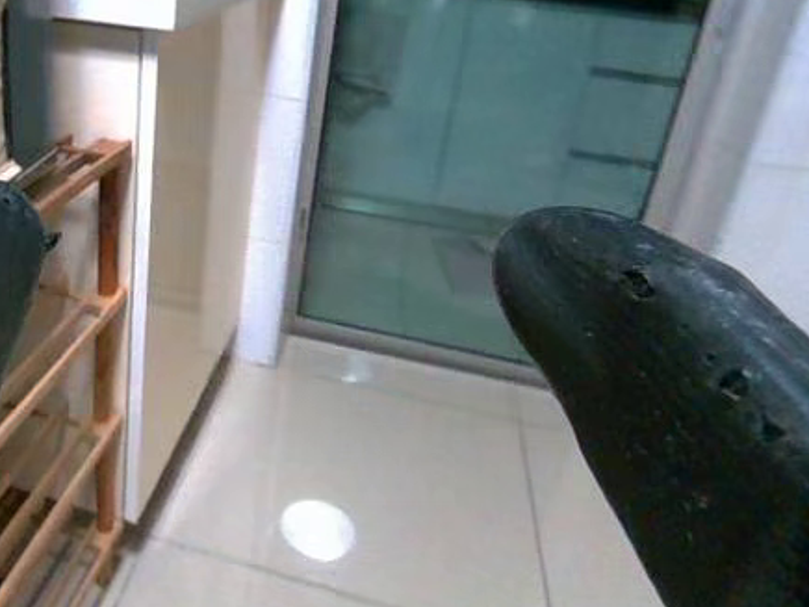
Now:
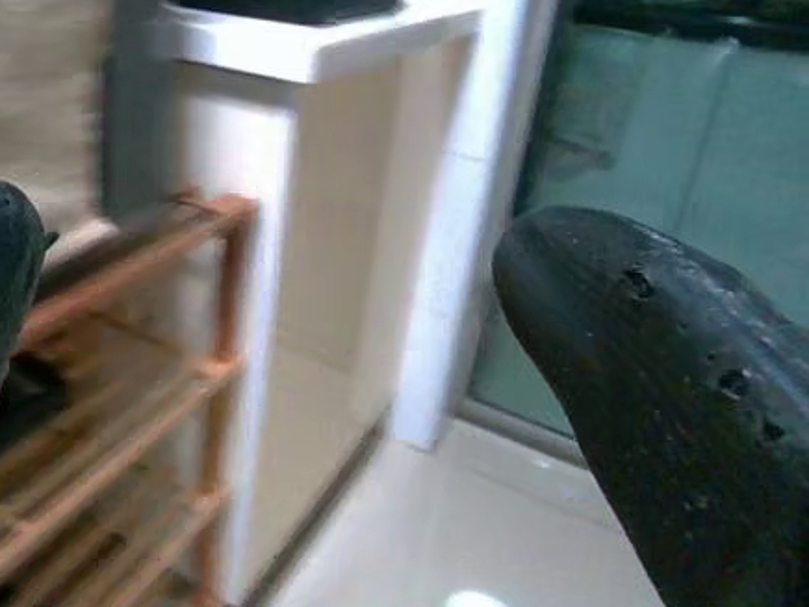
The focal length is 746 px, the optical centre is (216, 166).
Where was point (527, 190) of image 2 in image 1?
[327, 127]
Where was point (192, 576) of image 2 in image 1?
[88, 507]
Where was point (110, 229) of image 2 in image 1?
[15, 173]
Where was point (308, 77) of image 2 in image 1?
[173, 24]
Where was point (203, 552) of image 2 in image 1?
[100, 480]
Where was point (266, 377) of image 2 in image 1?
[145, 307]
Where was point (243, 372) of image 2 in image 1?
[126, 303]
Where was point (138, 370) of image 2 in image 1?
[32, 314]
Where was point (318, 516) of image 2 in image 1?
[187, 438]
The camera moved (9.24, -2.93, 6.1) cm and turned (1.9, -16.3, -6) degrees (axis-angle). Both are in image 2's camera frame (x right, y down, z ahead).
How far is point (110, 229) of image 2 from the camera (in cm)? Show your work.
Match in image 1: (15, 173)
Lens distortion: small
Corrected for the turn = (15, 173) rotated by (-1.9, 16.3, 6) degrees = (231, 188)
Shift in x = 231 - 110 = 121 px
Pixels from centre = 231 - 216 = 15 px
Depth = (focal length * move right - pixels from centre * move ahead) / shift = (746 * 9.24 - 15 * 6.1) / 121 = (6893.04 - 91.5) / 121 = 6801.54 / 121 = 56.2 cm
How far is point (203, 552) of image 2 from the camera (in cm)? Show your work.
Match in image 1: (100, 480)
Lens distortion: small
Corrected for the turn = (100, 480) rotated by (-1.9, 16.3, 6) degrees = (279, 504)
Shift in x = 279 - 203 = 76 px
Pixels from centre = 279 - 216 = 63 px
Depth = (focal length * move right - pixels from centre * move ahead) / shift = (746 * 9.24 - 63 * 6.1) / 76 = (6893.04 - 384.3) / 76 = 6508.74 / 76 = 85.6 cm
